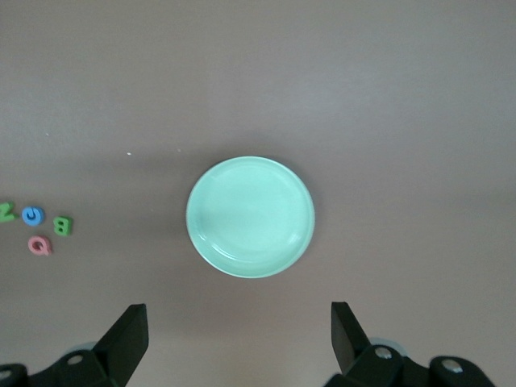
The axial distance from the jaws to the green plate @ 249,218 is 0.346 meters.
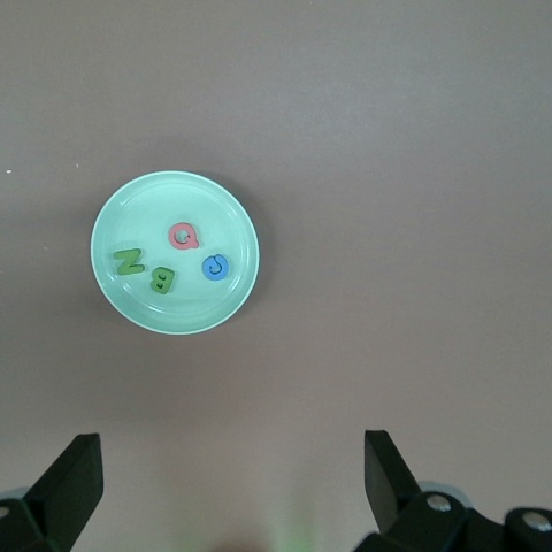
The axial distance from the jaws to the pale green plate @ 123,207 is 0.378 meters.
